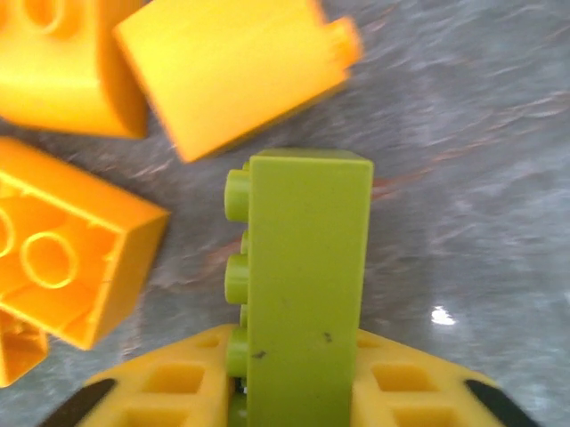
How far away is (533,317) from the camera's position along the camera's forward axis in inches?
3.39

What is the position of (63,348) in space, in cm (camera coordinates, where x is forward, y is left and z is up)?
(10.9, 7.1, -4.3)

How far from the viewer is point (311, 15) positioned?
6.5 cm

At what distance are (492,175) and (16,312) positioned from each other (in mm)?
115

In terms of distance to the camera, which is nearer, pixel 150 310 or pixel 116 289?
pixel 116 289

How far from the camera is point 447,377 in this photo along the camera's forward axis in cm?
6.4

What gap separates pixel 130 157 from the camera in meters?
0.092

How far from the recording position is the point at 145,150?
9.1 cm

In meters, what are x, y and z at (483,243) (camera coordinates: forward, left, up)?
(0.084, -0.047, -0.008)

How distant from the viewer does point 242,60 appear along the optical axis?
68 mm

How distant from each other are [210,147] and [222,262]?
3.5cm

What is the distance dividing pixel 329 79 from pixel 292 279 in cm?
3.8

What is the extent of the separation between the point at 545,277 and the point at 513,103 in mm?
42

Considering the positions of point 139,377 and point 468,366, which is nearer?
point 139,377

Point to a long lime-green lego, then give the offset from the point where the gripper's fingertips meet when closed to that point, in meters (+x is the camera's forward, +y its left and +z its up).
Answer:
(307, 285), offset (-0.034, -0.003, 0.022)

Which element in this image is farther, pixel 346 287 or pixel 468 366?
pixel 468 366

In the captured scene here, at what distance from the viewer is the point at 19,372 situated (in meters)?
0.099

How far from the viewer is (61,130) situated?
0.278ft
